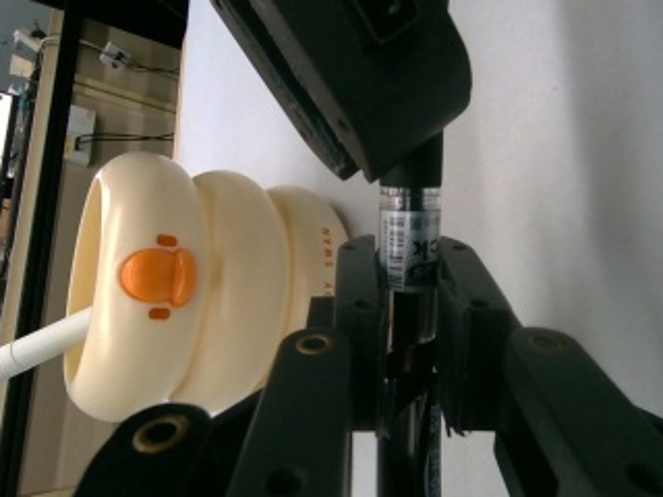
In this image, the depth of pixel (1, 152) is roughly 1363 millimeters.
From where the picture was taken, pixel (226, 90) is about 373 millimeters away.
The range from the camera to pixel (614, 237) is 111 millimeters.
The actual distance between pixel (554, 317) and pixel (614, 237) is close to 27 millimeters.
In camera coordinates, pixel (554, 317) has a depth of 122 millimeters.
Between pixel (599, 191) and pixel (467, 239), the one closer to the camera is pixel (599, 191).
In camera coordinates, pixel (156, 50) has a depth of 1588 millimeters.
